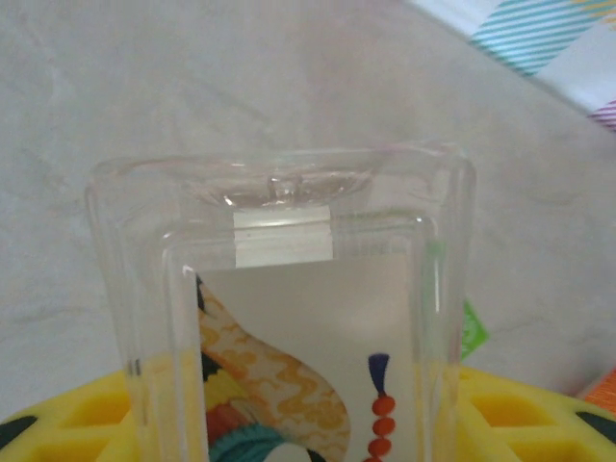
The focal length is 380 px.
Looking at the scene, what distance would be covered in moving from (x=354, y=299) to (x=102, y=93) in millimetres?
302

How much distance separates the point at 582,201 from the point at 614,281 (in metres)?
0.085

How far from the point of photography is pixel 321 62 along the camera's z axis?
0.355 metres

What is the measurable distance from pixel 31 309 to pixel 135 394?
0.213m

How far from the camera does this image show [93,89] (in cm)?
28.5

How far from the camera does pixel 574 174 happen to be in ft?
1.312

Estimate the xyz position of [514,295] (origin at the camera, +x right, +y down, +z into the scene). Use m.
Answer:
(0.186, 0.055, 0.330)

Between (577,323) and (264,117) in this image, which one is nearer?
(264,117)

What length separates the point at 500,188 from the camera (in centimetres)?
36.5

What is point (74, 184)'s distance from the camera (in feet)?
0.852

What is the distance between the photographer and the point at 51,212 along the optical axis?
0.821 feet

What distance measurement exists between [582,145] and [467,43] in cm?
17.3

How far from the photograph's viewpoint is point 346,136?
1.098 ft

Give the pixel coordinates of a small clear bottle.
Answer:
(289, 318)

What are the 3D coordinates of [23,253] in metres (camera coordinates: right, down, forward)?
(-0.178, 0.014, 0.238)

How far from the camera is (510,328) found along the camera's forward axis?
31.8cm

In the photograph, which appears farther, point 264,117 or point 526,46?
point 526,46

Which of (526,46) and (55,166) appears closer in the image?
(55,166)
